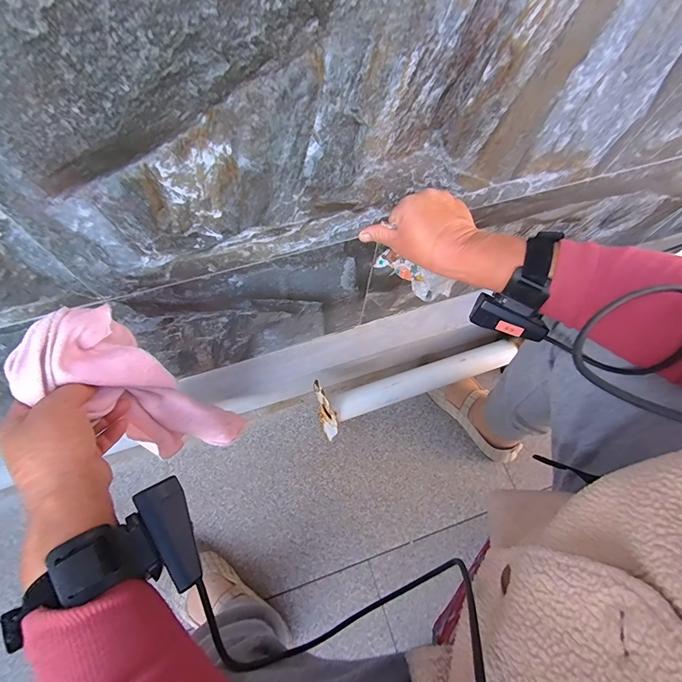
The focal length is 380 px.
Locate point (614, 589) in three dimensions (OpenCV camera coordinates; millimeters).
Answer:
(130, 119, 181)

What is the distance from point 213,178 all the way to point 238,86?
7.5cm

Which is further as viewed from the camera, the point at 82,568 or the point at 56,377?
the point at 56,377

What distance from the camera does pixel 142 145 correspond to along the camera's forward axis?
0.831ft

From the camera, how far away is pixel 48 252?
309 mm

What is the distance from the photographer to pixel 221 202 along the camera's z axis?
1.048ft

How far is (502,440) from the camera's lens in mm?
664

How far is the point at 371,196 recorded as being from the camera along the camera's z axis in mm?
374

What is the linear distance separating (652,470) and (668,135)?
0.452 metres

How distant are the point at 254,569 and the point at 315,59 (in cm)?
71.9

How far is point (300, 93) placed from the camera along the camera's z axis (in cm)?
25.6

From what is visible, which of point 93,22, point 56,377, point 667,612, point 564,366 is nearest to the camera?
point 667,612

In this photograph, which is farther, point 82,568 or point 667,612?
point 82,568

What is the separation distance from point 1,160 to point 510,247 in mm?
376

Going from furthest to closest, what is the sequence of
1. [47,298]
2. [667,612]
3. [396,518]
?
[396,518], [47,298], [667,612]

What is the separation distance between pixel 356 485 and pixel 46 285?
572mm

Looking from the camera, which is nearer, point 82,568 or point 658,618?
point 658,618

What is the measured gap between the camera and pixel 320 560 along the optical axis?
666mm

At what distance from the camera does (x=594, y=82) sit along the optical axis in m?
0.335

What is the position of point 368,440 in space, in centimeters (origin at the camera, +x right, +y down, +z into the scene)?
(5.5, 19.5, 74.1)

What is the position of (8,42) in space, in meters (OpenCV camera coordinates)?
(-0.162, -0.146, 0.185)

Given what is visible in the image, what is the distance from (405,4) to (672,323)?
0.281 m

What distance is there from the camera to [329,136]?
295 millimetres
